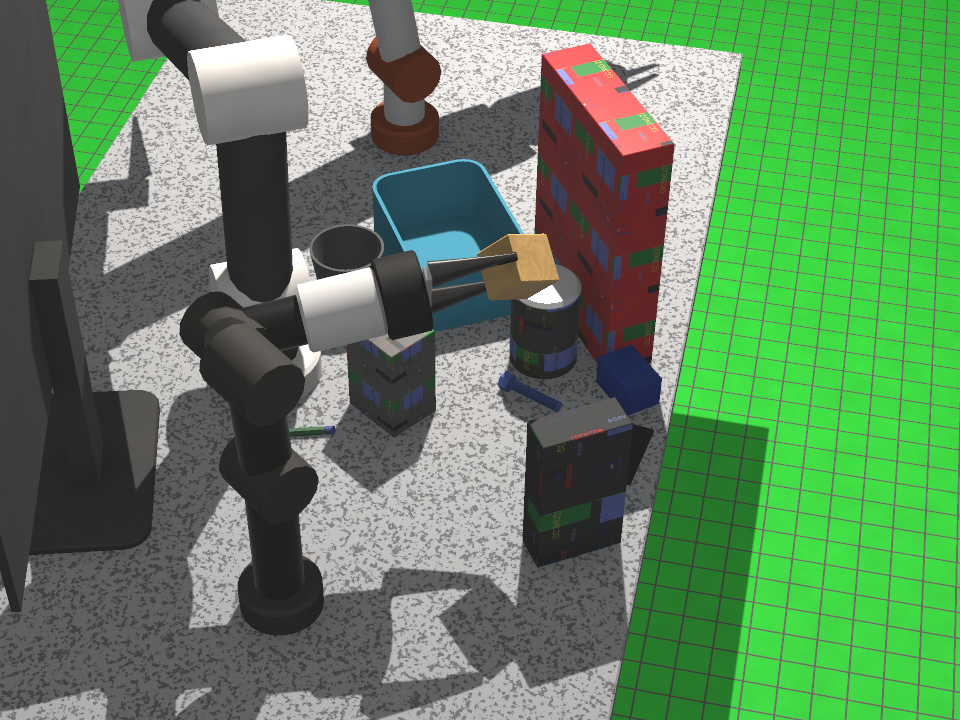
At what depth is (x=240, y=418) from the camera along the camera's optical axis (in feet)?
4.718

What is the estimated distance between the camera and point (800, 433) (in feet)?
9.094

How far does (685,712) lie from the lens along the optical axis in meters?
2.372

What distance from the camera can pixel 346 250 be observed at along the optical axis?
1.947 metres

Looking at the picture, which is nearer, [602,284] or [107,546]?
[107,546]

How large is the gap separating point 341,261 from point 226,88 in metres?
0.439

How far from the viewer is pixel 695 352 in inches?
114.59

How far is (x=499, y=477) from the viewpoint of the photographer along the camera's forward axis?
69.46 inches

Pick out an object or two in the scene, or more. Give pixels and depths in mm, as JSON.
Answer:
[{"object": "can", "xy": [547, 329], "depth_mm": 1816}]

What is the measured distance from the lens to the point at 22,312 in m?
1.522

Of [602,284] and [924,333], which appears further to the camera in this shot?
[924,333]

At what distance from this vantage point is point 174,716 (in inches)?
60.82

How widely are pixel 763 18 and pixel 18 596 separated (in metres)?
2.625

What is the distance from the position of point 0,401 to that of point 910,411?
5.833ft

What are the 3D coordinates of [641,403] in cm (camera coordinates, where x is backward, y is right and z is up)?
(-182.9, 17.1, -4.6)

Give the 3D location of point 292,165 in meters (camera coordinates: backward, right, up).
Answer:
(-2.152, -0.234, 0.243)

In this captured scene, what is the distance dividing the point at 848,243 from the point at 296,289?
177.8 centimetres
